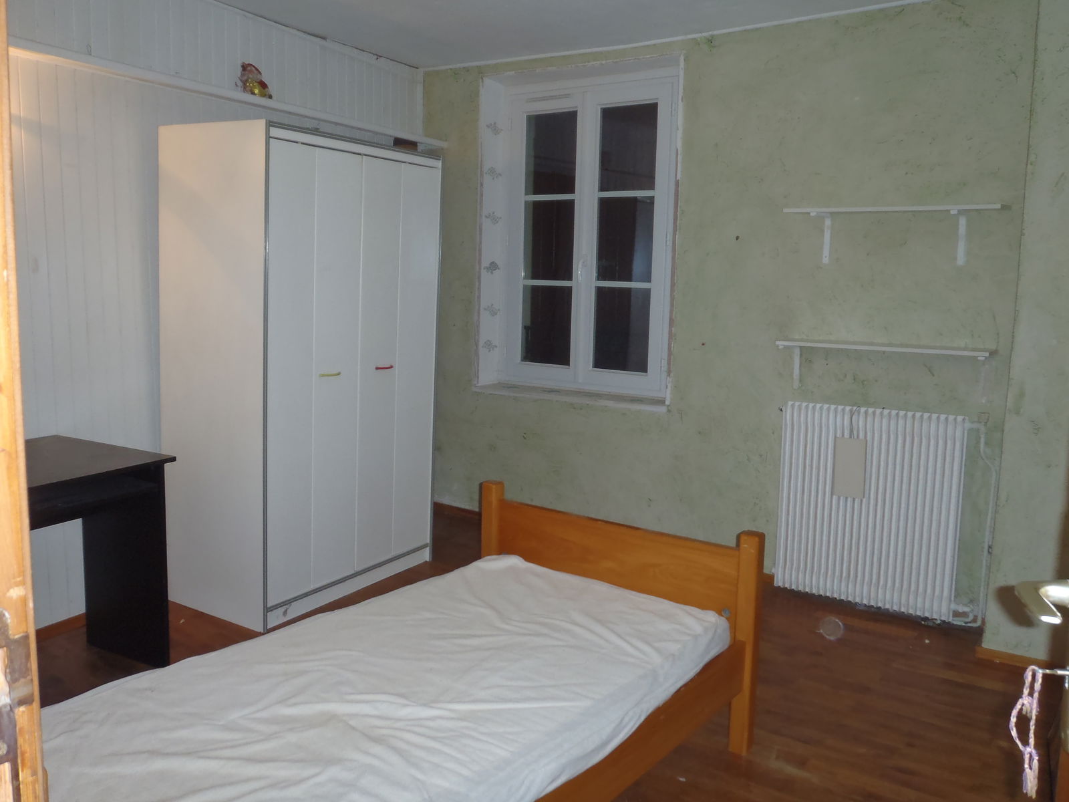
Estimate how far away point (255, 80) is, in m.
3.571
